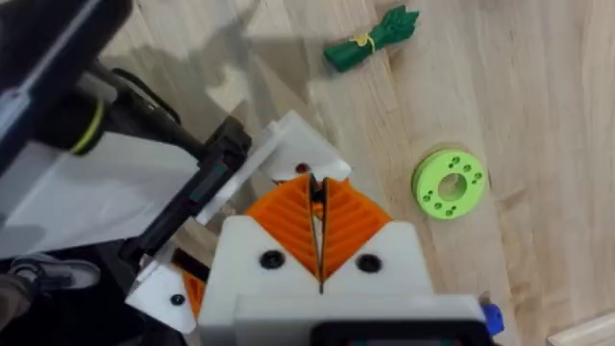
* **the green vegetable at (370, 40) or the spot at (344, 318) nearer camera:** the spot at (344, 318)
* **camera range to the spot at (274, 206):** 17.1 cm
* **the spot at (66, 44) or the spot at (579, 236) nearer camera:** the spot at (66, 44)
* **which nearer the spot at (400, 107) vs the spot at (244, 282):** the spot at (244, 282)
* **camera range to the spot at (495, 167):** 45.1 cm
